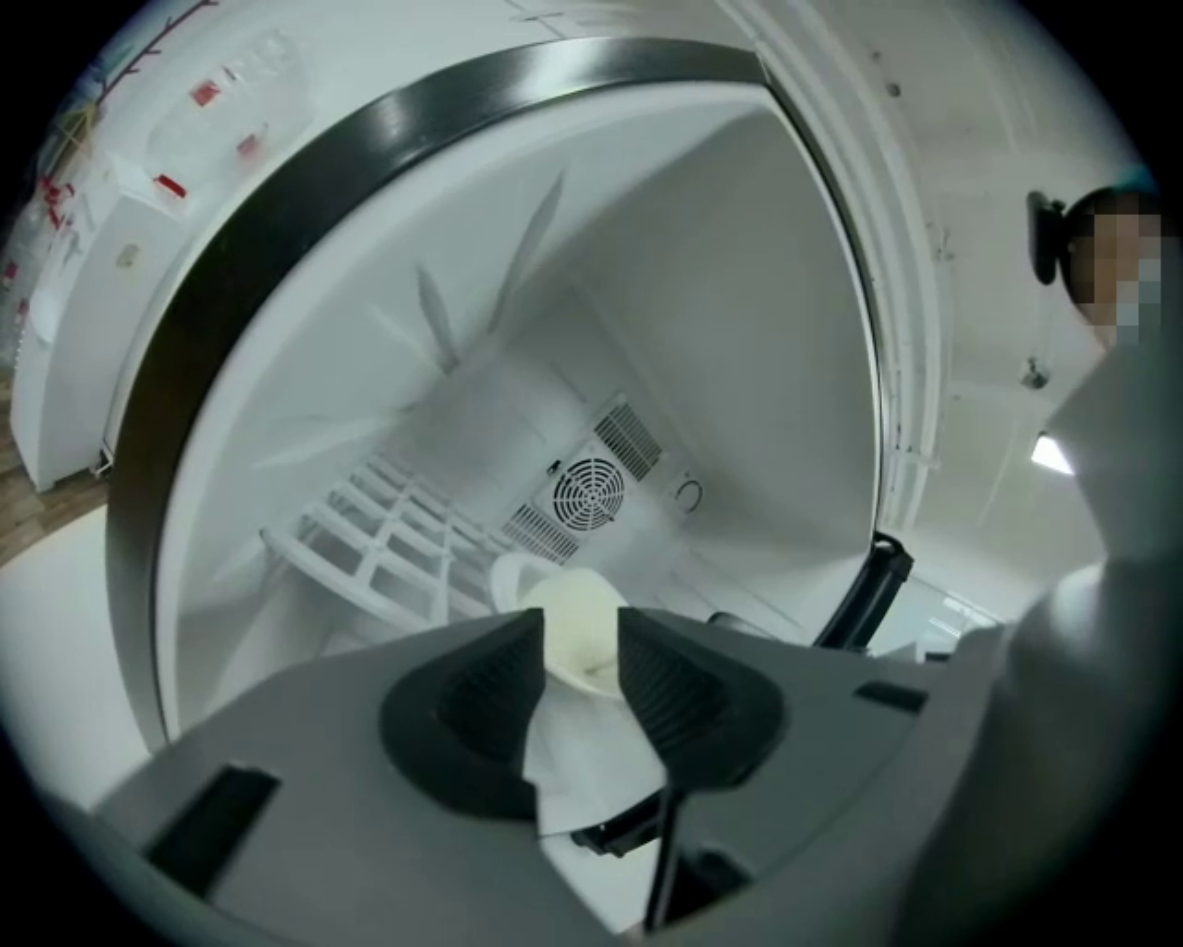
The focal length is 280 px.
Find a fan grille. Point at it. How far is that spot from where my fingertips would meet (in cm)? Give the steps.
Where the fingertips would meet: pixel (609, 600), depth ≈ 11.0 cm
Fan grille: pixel (592, 498), depth ≈ 28.9 cm
Ahead = object depth − fingertip depth = 28.9 − 11.0 = 17.9 cm
Right of the fingertips ≈ -0.6 cm
Down from the fingertips ≈ -2.6 cm
Straight-line distance = √(ahead² + right² + down²) = √(17.9² + (-0.6)² + (-2.6)²) = 18.1 cm
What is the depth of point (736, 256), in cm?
11.6
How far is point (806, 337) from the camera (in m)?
0.12
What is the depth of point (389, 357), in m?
0.07
